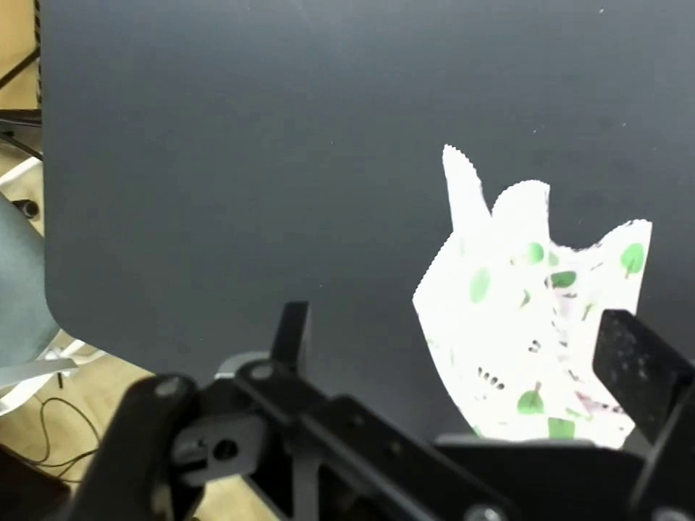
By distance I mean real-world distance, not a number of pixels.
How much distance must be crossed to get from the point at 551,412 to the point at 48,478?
2606mm

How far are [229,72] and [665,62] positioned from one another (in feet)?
1.266

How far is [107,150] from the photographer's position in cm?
62.8

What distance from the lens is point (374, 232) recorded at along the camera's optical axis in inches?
20.42

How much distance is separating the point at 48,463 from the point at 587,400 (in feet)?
8.525

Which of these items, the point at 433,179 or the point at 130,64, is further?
the point at 130,64

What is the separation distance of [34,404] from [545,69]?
2.408 meters

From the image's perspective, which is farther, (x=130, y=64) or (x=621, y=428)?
(x=130, y=64)

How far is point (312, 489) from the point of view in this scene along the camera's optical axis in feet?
0.324

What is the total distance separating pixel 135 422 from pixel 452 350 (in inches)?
7.50

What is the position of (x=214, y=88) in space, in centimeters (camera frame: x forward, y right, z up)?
(54.9, -13.6, 17.7)

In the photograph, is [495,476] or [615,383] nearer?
[495,476]

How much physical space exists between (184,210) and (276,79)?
187 millimetres

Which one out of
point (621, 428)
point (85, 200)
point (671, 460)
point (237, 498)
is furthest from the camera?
point (237, 498)

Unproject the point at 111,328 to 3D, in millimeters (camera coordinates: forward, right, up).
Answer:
(704, -311, -90)

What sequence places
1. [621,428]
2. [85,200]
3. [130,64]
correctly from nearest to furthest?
[621,428] → [130,64] → [85,200]

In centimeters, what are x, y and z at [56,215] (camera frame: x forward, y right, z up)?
(69.0, -37.4, 5.8)

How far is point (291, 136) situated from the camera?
1.733ft

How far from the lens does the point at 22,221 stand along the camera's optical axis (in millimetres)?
1289

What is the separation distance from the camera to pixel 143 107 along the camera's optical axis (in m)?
0.591

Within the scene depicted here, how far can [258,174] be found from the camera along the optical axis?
554 mm

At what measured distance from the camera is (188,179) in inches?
23.30

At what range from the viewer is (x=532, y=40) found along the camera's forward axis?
42.3cm
